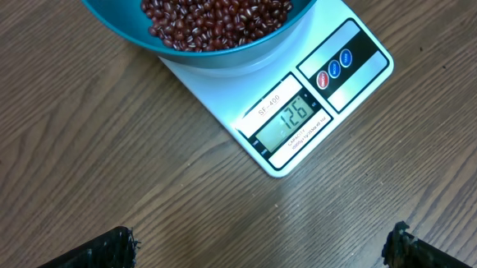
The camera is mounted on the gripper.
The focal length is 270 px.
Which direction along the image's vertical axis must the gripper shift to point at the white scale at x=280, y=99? Up, as the camera sees it.
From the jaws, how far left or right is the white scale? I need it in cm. Best guess: 1.4cm right.
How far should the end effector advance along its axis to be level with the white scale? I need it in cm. 15.2cm more.
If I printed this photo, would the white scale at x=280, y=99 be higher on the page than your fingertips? Yes.
